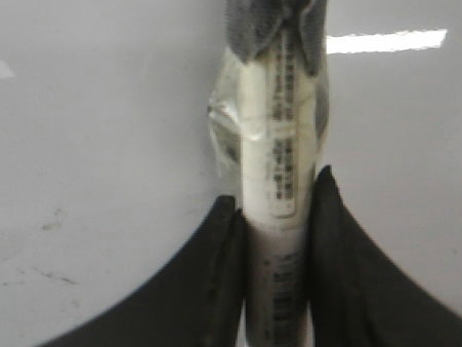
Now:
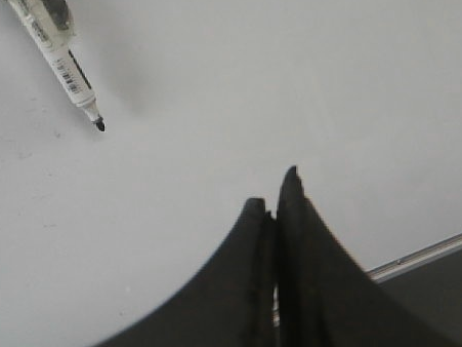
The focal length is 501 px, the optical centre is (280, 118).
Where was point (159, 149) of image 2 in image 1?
out of view
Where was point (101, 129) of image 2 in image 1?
out of view
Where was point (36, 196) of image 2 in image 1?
out of view
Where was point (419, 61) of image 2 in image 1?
out of view
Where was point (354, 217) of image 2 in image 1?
out of view
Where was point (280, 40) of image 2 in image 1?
out of view
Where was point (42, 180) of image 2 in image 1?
out of view
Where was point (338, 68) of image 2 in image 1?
out of view
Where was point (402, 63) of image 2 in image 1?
out of view
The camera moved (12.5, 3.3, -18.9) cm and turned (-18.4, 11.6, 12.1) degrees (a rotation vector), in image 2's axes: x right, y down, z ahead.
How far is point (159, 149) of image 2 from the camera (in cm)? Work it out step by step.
Same point in image 1: out of view, so can't triangulate
Depth ~ 36.4 cm
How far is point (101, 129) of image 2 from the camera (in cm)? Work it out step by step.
Same point in image 1: out of view, so can't triangulate
Depth ~ 33.2 cm
